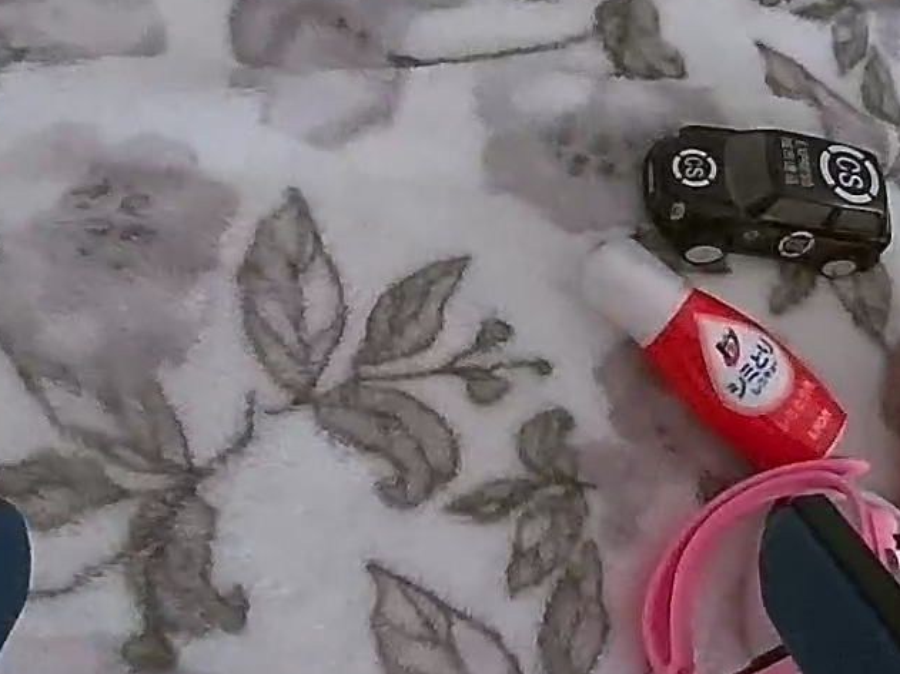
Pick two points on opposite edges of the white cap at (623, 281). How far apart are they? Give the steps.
Real size ≈ 2.5 cm
Edges: (590, 256), (671, 318)
Size in pixels = √((671 − 590)² + (318 − 256)²) = 102 px
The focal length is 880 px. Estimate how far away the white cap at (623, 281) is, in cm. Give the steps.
Depth = focal length × real size / size in pixels = 880 × 2.5 / 102 = 21.6 cm
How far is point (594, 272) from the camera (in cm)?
21.0
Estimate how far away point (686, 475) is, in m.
0.201
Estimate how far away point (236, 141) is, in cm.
22.0
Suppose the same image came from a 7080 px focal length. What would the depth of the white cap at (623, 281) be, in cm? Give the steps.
Depth = focal length × real size / size in pixels = 7080 × 2.5 / 102 = 173.5 cm
